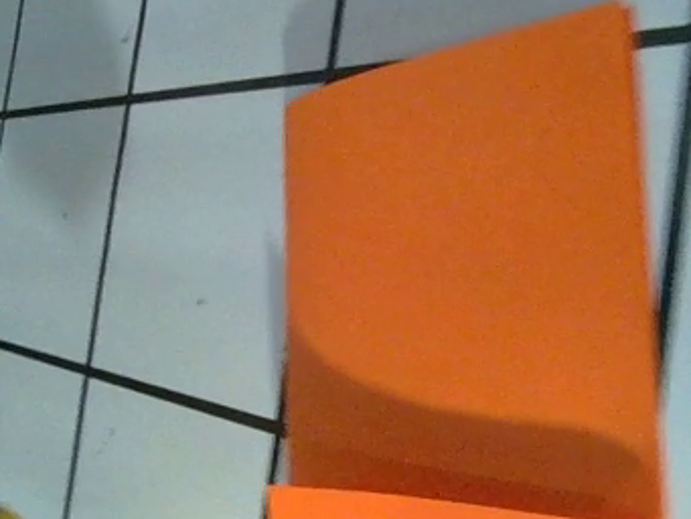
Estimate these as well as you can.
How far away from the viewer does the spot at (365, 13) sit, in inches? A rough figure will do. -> 9 inches
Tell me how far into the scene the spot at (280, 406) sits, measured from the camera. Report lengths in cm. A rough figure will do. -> 22 centimeters
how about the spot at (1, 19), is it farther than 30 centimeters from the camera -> yes
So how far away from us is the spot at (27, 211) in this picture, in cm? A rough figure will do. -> 33 centimeters
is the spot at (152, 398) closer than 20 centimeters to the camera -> no
